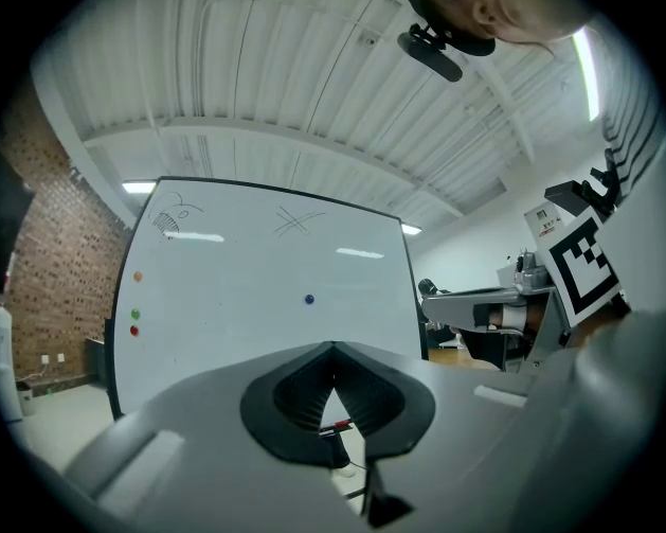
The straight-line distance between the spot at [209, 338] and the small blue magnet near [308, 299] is 32.2 cm.
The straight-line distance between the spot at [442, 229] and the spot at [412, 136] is 252.3 cm.
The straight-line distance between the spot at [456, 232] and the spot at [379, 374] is 399.2 cm.
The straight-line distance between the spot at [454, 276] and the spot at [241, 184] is 388.2 cm.
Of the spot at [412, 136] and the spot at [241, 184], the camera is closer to the spot at [241, 184].
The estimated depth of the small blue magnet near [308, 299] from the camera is 51.6 cm.
